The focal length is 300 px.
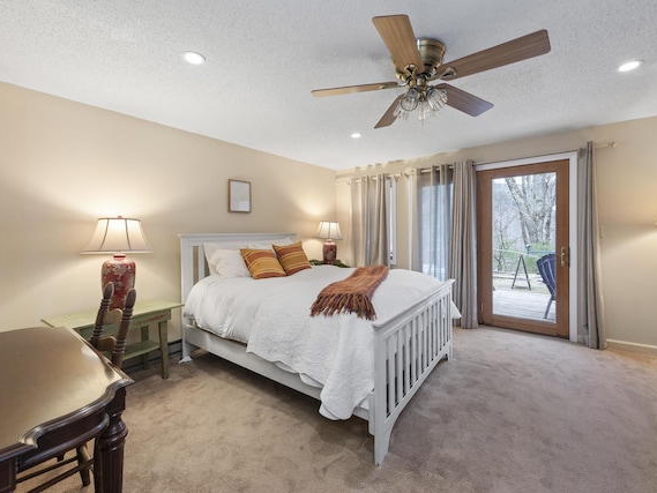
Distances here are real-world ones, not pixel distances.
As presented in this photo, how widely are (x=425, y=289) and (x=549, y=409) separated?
45.4 inches

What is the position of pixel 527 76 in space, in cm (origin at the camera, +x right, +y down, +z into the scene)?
(146, -125, 217)

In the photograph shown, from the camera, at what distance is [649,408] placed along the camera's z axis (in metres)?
2.02

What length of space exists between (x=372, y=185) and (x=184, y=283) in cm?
309

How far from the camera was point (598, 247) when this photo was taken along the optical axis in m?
3.13

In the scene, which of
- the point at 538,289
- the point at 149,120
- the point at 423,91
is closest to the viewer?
the point at 423,91

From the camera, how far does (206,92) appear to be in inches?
97.2

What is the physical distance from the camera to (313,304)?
2000mm

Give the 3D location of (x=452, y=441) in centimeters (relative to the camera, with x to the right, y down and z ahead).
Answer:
(74, 117, 178)

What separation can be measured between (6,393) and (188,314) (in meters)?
2.17

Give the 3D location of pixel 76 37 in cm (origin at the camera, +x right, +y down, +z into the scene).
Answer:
(-146, -122, 181)

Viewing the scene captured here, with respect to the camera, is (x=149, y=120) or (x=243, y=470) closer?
(x=243, y=470)

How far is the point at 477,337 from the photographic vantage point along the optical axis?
3512 mm

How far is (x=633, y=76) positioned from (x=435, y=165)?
85.5 inches

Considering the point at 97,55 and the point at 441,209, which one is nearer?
the point at 97,55

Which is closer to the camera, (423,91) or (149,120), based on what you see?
(423,91)

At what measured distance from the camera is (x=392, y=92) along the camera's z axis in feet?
7.92

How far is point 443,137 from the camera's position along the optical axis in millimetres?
3554

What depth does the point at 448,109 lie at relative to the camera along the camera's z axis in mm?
2723

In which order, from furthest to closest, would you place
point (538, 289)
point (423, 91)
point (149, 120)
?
point (538, 289) → point (149, 120) → point (423, 91)

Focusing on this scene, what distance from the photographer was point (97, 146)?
2731 mm

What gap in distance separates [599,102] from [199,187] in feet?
13.1

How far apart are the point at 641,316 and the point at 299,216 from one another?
4.22 m
